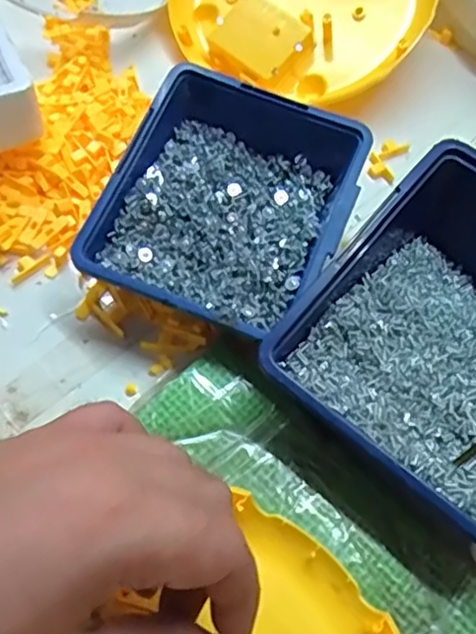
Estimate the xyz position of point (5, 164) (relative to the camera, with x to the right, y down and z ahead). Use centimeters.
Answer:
(-14.0, -9.2, 38.2)

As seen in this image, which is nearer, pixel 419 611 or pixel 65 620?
pixel 65 620

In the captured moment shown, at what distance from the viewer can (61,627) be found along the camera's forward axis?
0.174 m

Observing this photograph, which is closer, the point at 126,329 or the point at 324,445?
the point at 324,445

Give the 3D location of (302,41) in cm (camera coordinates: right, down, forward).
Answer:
(4.5, -19.0, 43.7)

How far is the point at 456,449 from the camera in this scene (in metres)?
0.290

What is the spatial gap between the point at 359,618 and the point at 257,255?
0.179 m

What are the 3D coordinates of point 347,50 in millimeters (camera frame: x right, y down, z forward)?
(81, -196, 466)

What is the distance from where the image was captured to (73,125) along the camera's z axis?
0.397 m

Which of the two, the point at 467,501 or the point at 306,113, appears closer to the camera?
the point at 467,501

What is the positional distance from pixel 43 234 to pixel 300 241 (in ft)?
0.487

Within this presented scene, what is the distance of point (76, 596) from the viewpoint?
0.569 feet

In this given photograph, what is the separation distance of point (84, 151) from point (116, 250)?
0.297 feet

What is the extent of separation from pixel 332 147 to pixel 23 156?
184 millimetres

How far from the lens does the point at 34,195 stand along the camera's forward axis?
0.375m

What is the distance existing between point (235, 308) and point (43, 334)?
10.7 cm

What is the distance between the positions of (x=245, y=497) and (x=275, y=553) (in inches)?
1.10

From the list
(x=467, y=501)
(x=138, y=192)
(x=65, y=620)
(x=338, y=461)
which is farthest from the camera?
(x=138, y=192)

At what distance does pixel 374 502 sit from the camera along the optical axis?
0.981 ft

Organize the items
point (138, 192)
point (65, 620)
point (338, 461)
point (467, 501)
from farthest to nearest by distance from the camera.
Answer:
1. point (138, 192)
2. point (338, 461)
3. point (467, 501)
4. point (65, 620)

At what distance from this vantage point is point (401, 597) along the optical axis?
0.920 ft

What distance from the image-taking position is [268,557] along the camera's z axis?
26.9cm

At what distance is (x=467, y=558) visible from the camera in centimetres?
29.2
